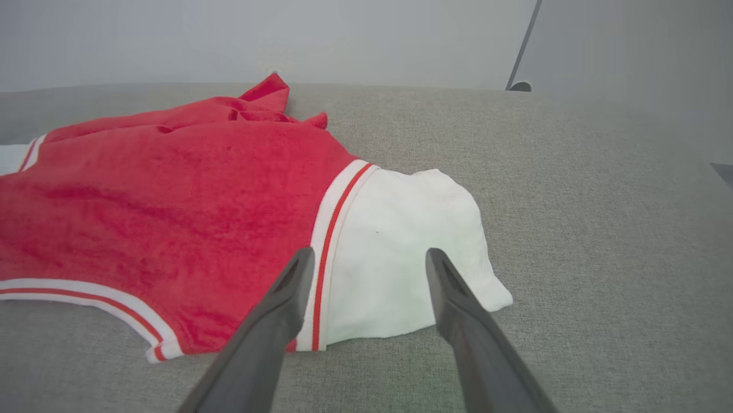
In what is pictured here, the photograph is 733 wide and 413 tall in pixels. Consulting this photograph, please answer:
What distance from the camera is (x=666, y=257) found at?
0.203m

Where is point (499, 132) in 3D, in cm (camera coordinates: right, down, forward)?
(13.5, -9.7, 28.6)

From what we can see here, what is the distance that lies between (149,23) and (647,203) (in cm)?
76.4

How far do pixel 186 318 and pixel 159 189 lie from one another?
87 millimetres

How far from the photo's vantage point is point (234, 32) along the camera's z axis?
0.494 m

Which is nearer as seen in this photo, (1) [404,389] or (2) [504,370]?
(2) [504,370]

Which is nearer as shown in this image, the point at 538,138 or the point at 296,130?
the point at 296,130

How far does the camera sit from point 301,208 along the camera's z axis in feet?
0.596

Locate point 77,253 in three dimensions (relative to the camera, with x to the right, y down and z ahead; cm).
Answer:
(-19.8, 1.8, 18.5)

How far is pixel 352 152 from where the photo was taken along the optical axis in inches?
10.20

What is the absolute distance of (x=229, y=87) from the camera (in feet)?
1.169

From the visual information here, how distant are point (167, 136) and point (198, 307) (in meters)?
0.118

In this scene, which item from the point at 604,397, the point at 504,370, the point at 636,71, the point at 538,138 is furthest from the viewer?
the point at 636,71

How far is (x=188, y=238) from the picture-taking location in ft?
0.596

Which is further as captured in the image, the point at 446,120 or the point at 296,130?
the point at 446,120

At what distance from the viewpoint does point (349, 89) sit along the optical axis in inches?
13.67

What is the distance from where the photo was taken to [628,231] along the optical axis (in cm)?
21.5

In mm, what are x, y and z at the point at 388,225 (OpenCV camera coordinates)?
(14, -2, 177)

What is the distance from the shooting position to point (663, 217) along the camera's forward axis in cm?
22.6

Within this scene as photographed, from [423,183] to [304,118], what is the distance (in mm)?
167

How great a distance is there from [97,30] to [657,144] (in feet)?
2.912

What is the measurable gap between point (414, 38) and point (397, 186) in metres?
0.423

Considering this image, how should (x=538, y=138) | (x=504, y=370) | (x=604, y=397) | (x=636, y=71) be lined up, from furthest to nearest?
(x=636, y=71) > (x=538, y=138) > (x=604, y=397) > (x=504, y=370)
